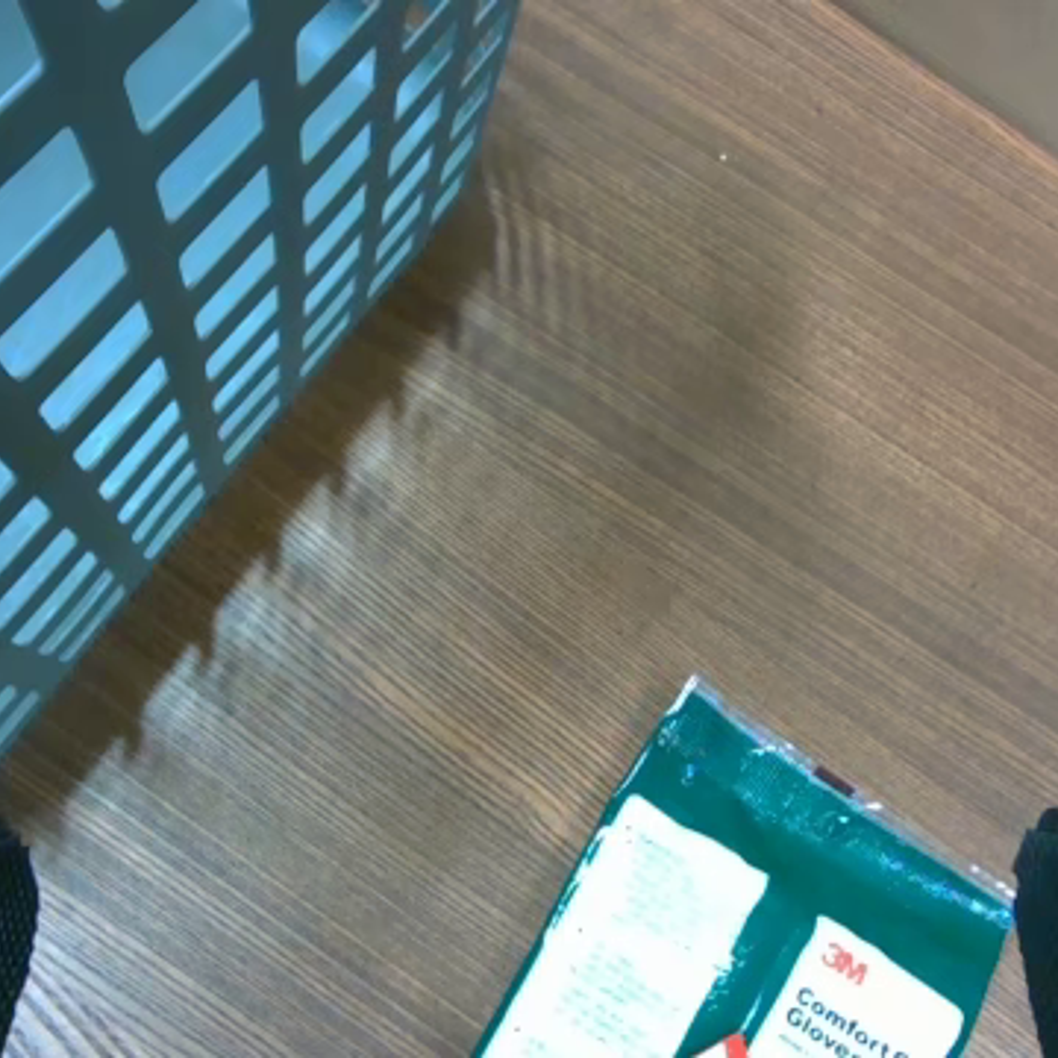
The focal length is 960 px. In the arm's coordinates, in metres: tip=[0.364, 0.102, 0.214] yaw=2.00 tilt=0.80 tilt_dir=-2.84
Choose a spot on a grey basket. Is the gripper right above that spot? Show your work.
Grey basket: pixel (4, 233)
Going straight down, the gripper lands at: (437, 861)
Offset right in the picture ≈ -0.070 m
Offset up in the picture ≈ 0.079 m
Picture right, in the arm's axes = (cos(yaw), sin(yaw)) = (cos(2.00), sin(2.00)) = (-0.416, 0.909)
Picture up, in the arm's axes = (-sin(yaw), cos(yaw)) = (-0.909, -0.416)
Move = offset right · picture right + offset up · picture up = -0.070 · (-0.416, 0.909) + 0.079 · (-0.909, -0.416) = (-0.043, -0.096) m
Target = tip + move = (0.364, 0.102) + (-0.043, -0.096) = (0.321, 0.006) m
Distance to move = √((-0.043)² + (-0.096)²) = 0.105 m
Lined up (within 0.02 m)? 0.105 ≥ 0.02, so no
